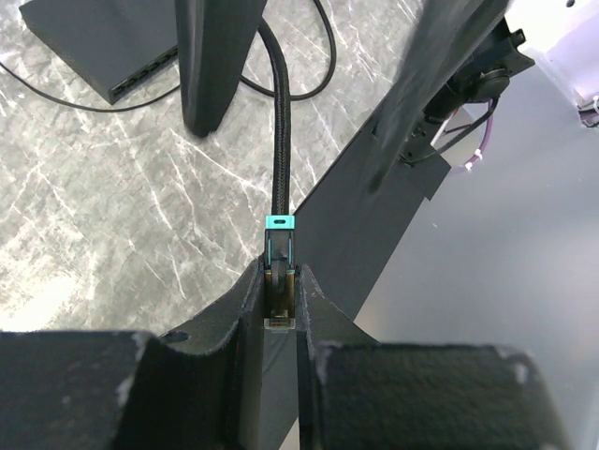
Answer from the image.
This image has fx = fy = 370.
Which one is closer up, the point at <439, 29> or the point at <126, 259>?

point at <439, 29>

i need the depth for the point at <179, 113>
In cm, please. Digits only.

36.7

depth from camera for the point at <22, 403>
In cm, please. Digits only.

3.0

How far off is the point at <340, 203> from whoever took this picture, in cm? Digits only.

40.9

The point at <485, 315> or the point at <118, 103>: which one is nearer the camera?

point at <118, 103>

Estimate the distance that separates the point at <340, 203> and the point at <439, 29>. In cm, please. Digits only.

33.6

